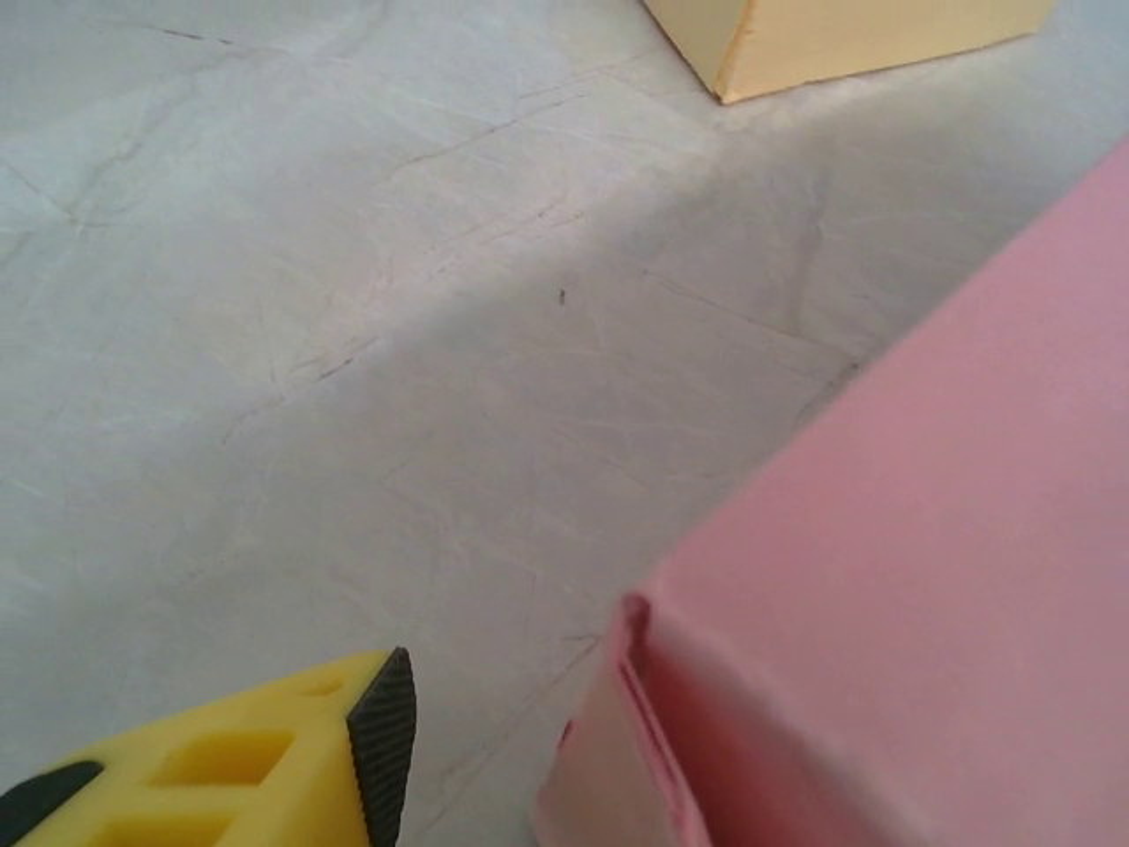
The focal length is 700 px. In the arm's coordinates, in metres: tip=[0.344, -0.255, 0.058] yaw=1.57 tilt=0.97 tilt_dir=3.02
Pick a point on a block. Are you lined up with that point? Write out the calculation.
Block: at (750, 48)
Where the gripper would land if it went straight down: (522, 719)
Gap right in the picture ≈ 0.059 m
Gap up in the picture ≈ 0.174 m
Picture right, in the arm's axes = (cos(yaw), sin(yaw)) = (cos(1.57), sin(1.57)) = (0.001, 1.000)
Picture up, in the arm's axes = (-sin(yaw), cos(yaw)) = (-1.000, 0.001)
Move = gap right × picture right + gap up × picture up = 0.059 × (0.001, 1.000) + 0.174 × (-1.000, 0.001) = (-0.174, 0.059) m
Target = tip + move = (0.344, -0.255) + (-0.174, 0.059) = (0.170, -0.196) m
Length of the move = √((-0.174)² + 0.059²) = 0.184 m
Lined up (within 0.02 m)? 0.184 ≥ 0.02, so no
